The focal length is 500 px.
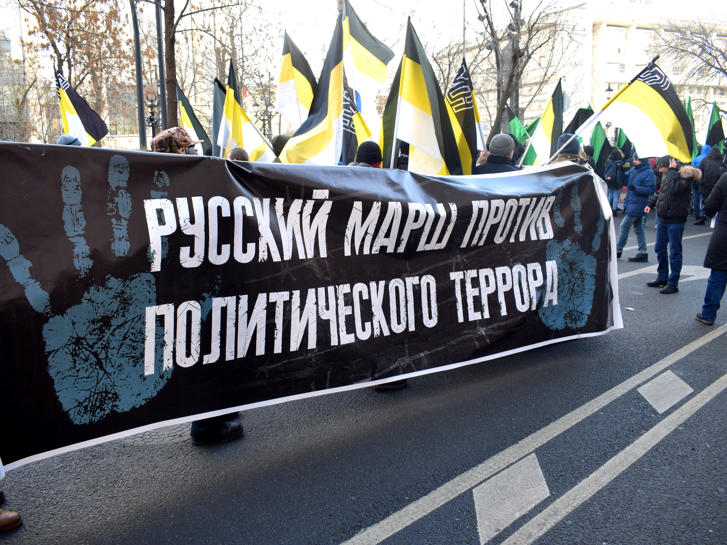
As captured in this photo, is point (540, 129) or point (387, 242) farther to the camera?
point (540, 129)

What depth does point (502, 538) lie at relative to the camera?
7.71 feet

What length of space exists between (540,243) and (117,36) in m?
17.8

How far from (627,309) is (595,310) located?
190 centimetres

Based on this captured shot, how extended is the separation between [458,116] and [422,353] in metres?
2.74

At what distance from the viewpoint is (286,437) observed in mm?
3269

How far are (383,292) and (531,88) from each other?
28.1m

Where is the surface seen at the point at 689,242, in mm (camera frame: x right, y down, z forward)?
(6875, -624, 10758)

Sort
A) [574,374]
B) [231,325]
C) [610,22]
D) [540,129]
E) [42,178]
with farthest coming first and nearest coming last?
[610,22] → [540,129] → [574,374] → [231,325] → [42,178]

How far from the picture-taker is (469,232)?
12.5ft

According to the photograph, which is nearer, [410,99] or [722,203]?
[410,99]

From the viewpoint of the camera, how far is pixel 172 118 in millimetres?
10883

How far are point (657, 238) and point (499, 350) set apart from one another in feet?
14.9

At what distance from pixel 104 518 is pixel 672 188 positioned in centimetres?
750

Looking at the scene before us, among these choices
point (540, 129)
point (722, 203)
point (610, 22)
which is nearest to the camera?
point (722, 203)

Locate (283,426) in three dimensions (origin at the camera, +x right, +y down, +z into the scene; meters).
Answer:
(-0.55, 1.05, 3.43)

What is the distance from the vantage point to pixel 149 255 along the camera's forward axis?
8.32 feet

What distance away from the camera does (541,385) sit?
4.03m

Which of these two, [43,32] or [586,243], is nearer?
[586,243]

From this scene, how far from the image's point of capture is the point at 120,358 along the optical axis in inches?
97.3

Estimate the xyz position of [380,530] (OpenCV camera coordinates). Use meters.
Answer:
(0.08, 1.23, 2.39)

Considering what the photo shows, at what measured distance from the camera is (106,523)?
245 centimetres

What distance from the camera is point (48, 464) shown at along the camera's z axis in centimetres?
295
